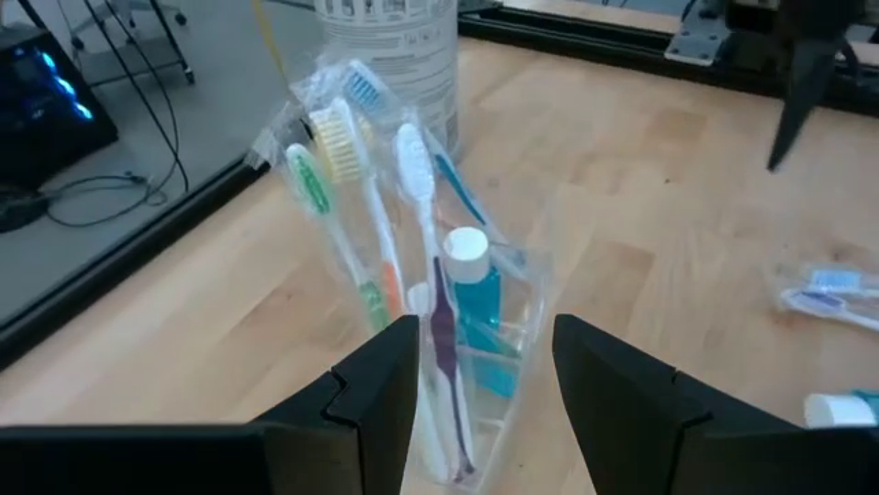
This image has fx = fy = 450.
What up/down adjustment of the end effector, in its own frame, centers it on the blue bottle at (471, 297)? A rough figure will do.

Down 2 inches.

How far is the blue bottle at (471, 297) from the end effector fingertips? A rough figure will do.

Approx. 5 inches.

